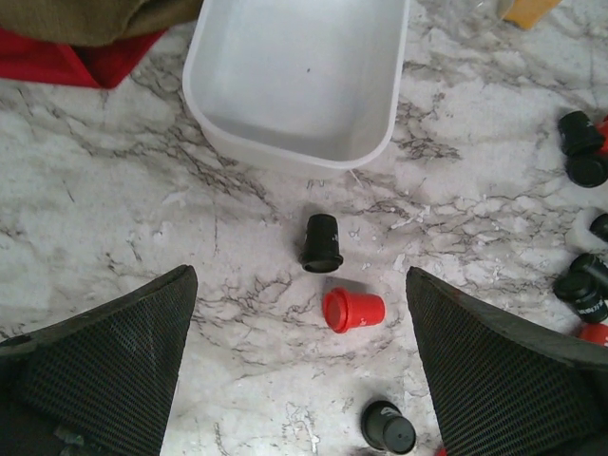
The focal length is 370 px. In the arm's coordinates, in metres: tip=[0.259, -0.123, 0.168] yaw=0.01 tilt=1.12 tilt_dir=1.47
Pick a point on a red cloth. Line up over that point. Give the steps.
Red cloth: at (28, 59)
Where the gripper would land: (250, 295)
Error right in the picture ≈ -0.179 m
Error up in the picture ≈ 0.177 m
Picture right, in the arm's axes = (cos(yaw), sin(yaw)) = (cos(0.01), sin(0.01)) = (1.000, 0.010)
Picture up, in the arm's axes = (-sin(yaw), cos(yaw)) = (-0.010, 1.000)
Move = error right × picture right + error up × picture up = -0.179 × (1.000, 0.010) + 0.177 × (-0.010, 1.000) = (-0.181, 0.175) m
Goal = tip + move = (0.259, -0.123) + (-0.181, 0.175) = (0.078, 0.052) m
Distance to move = √((-0.181)² + 0.175²) = 0.252 m
Lined up before moving (within 0.02 m)? 0.252 ≥ 0.02, so no
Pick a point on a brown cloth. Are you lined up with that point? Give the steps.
Brown cloth: at (79, 23)
Where the gripper would land: (250, 295)
Error right in the picture ≈ -0.147 m
Error up in the picture ≈ 0.212 m
Picture right, in the arm's axes = (cos(yaw), sin(yaw)) = (cos(0.01), sin(0.01)) = (1.000, 0.010)
Picture up, in the arm's axes = (-sin(yaw), cos(yaw)) = (-0.010, 1.000)
Move = error right × picture right + error up × picture up = -0.147 × (1.000, 0.010) + 0.212 × (-0.010, 1.000) = (-0.149, 0.211) m
Goal = tip + move = (0.259, -0.123) + (-0.149, 0.211) = (0.110, 0.088) m
Distance to move = √((-0.149)² + 0.211²) = 0.258 m
Lined up (within 0.02 m)? 0.258 ≥ 0.02, so no
